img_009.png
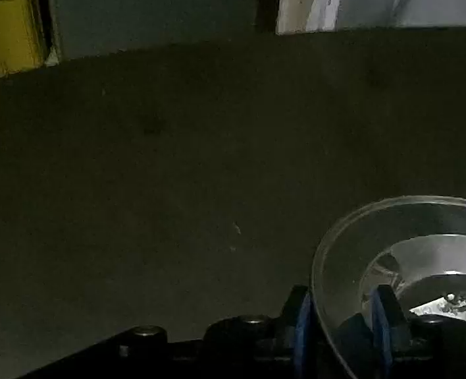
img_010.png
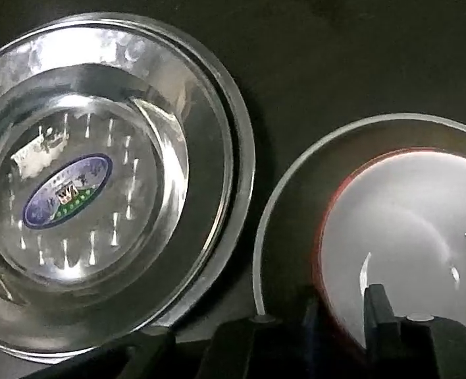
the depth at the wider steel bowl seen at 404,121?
roughly 7.3 inches
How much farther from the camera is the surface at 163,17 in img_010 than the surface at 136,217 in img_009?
1.5 inches
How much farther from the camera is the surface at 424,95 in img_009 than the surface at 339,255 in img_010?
6.1 inches
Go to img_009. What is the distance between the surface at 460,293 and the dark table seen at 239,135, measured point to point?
roughly 5.8 inches
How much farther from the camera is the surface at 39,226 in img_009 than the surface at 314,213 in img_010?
2.1 inches
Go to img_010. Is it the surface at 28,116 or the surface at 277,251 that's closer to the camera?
the surface at 277,251
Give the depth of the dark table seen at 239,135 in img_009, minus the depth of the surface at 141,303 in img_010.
3.4 inches
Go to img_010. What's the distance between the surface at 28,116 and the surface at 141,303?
roughly 4.6 inches
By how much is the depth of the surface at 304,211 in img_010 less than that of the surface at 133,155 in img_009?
3.4 inches
